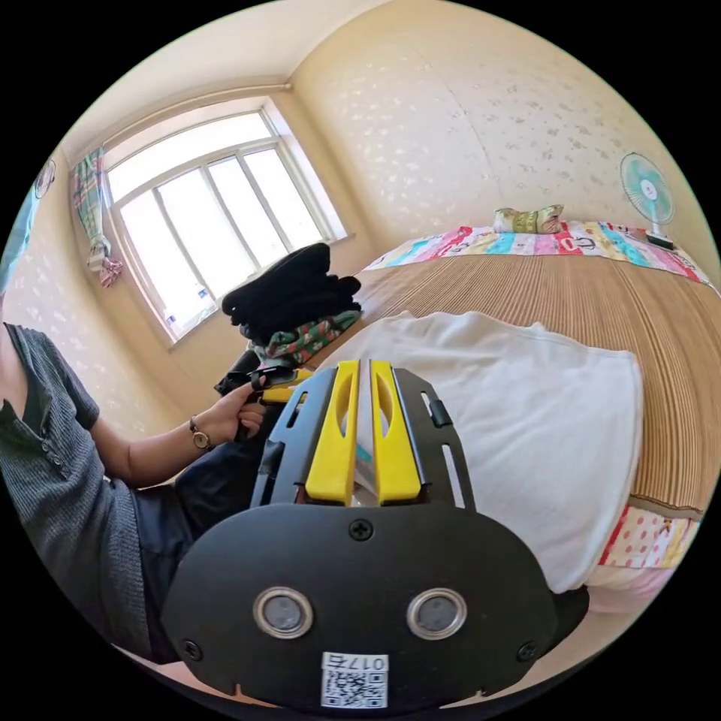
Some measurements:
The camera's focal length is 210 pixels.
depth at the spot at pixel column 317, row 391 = 97 mm.
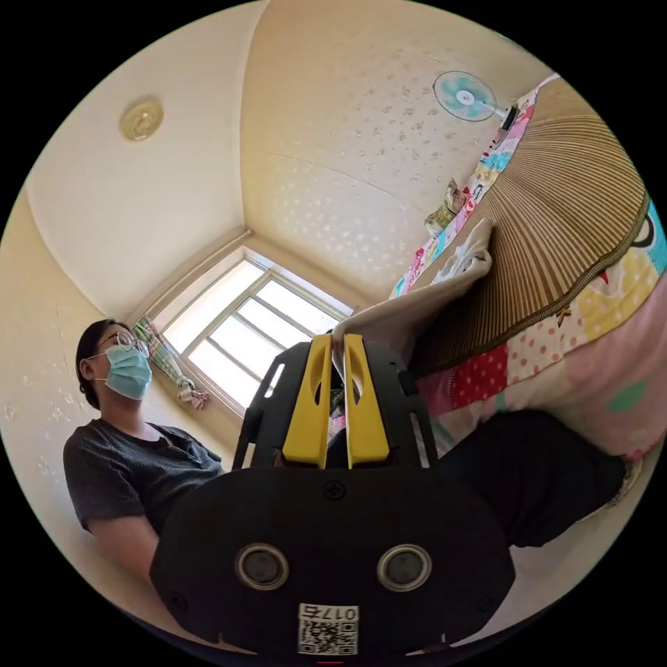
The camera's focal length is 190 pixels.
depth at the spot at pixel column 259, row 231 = 2807 mm.
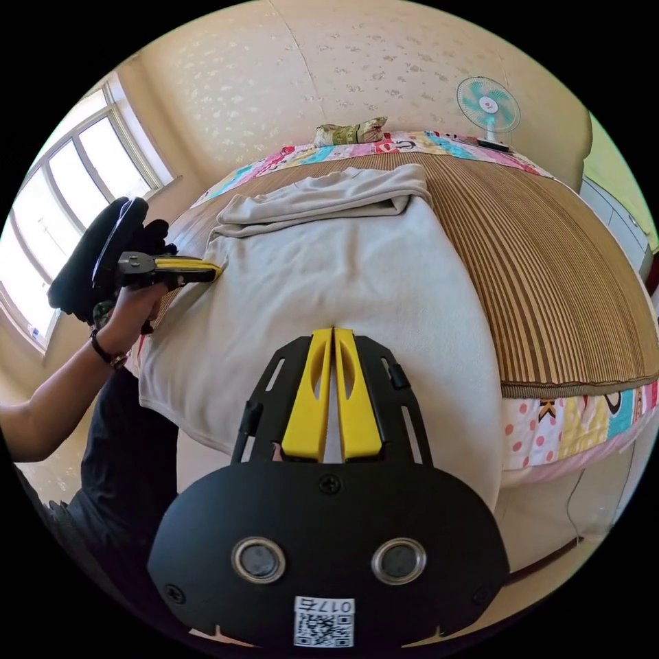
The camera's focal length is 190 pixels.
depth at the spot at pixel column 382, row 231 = 242 mm.
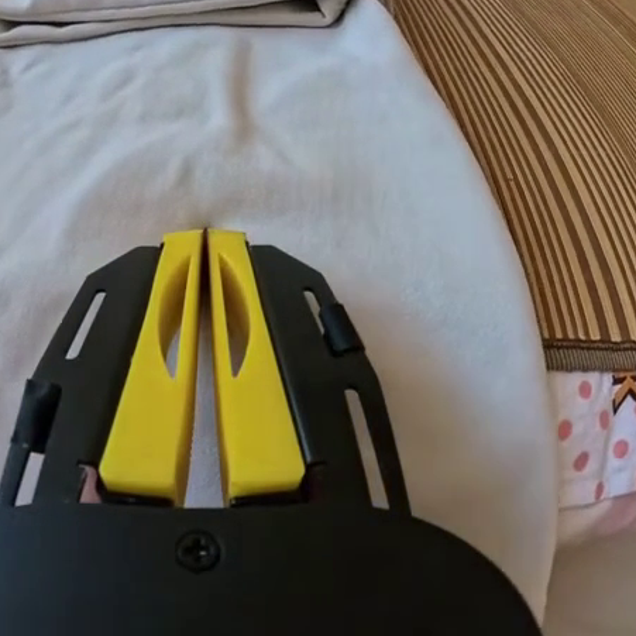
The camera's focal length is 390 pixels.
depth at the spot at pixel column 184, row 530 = 50 mm.
